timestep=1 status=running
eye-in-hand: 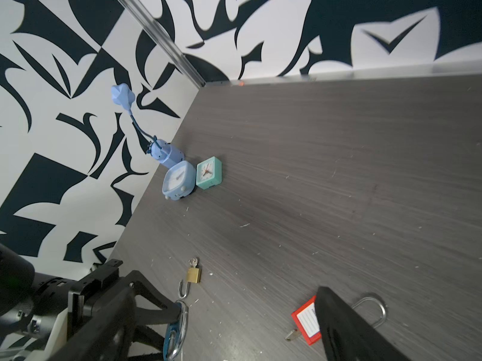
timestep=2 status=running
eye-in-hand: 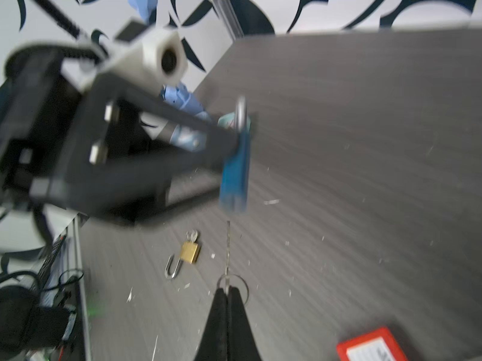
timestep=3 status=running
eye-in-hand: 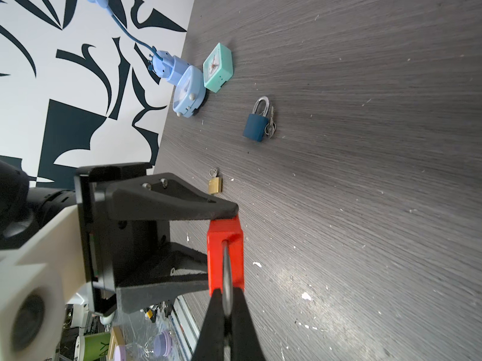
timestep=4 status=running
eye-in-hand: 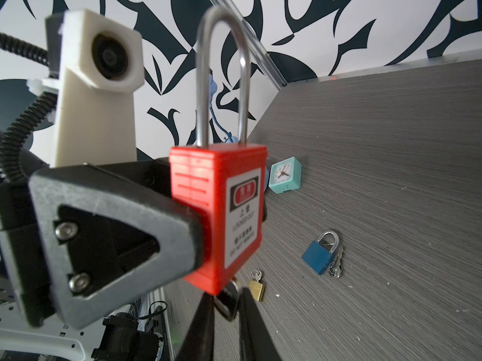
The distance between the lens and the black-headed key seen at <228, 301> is 8 cm.
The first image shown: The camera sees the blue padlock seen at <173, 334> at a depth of 20 cm.
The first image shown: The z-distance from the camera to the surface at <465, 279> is 24 cm.
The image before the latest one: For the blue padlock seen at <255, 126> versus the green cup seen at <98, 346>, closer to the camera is the blue padlock.
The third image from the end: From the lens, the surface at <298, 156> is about 32 cm away.
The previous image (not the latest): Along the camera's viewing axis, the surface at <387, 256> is 18 cm out.
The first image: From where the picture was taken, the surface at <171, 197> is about 53 cm away.
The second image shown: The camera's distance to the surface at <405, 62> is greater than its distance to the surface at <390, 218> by 9 cm.
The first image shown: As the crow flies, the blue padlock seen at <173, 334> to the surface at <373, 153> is 37 cm.
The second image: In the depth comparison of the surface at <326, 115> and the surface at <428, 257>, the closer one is the surface at <428, 257>.
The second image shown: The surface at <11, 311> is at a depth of 28 cm.
